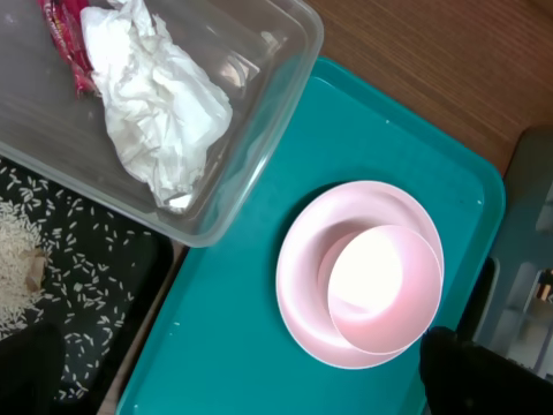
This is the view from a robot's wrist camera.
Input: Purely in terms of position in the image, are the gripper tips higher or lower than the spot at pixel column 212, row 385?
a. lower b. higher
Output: b
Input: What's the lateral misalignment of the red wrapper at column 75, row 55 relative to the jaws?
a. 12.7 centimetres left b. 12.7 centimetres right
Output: a
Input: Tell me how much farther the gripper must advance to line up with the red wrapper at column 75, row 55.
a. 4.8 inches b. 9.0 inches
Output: b
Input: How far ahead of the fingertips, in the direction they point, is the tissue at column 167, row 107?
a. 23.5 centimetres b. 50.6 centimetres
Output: a
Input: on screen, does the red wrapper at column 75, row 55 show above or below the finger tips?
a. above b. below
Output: a
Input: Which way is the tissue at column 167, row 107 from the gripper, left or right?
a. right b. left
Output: b
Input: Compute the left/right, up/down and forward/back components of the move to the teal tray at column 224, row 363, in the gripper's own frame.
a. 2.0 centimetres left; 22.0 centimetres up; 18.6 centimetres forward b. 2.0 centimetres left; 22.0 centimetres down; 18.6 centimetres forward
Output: b
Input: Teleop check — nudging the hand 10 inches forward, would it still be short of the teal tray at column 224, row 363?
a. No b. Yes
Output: a
